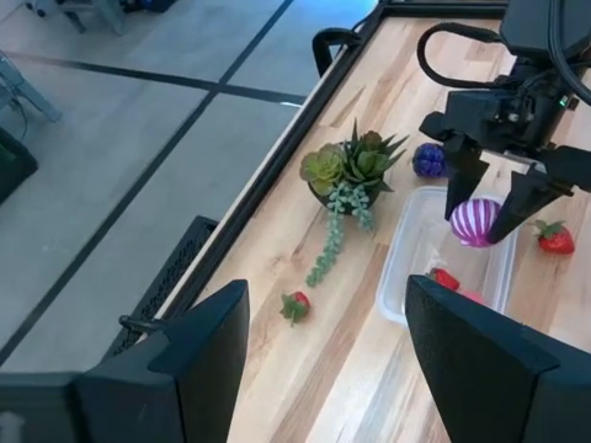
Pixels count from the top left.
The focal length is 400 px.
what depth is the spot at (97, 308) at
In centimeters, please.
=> About 165.7 cm
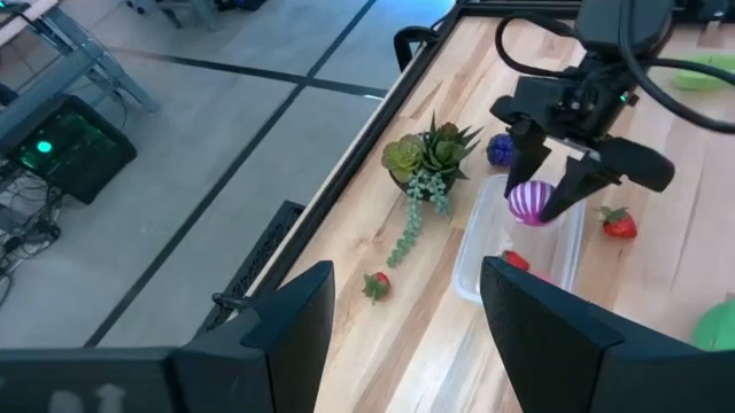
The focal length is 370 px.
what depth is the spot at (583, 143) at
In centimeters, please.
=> About 35.4 cm
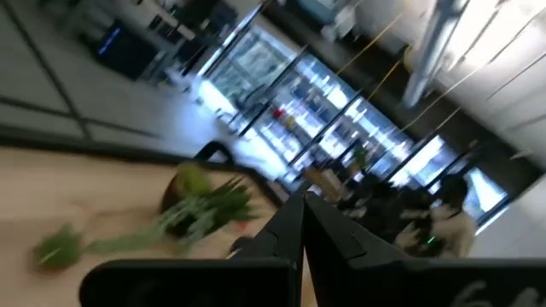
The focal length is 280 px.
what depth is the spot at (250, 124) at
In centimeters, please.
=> About 480.3 cm
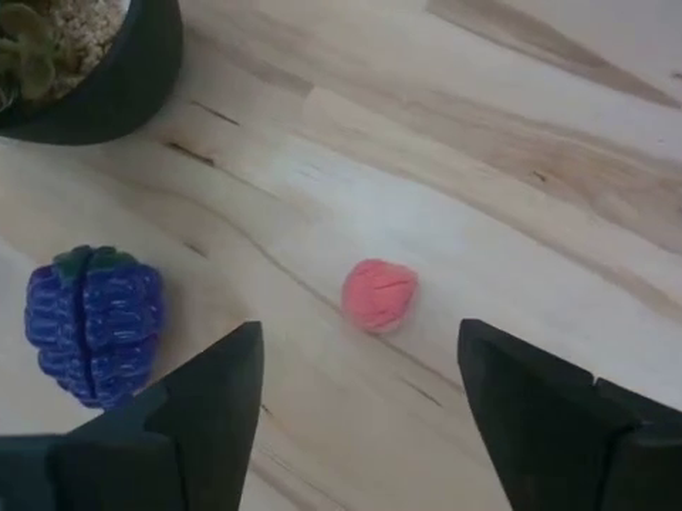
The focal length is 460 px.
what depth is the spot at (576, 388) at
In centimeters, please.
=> About 7.2 cm
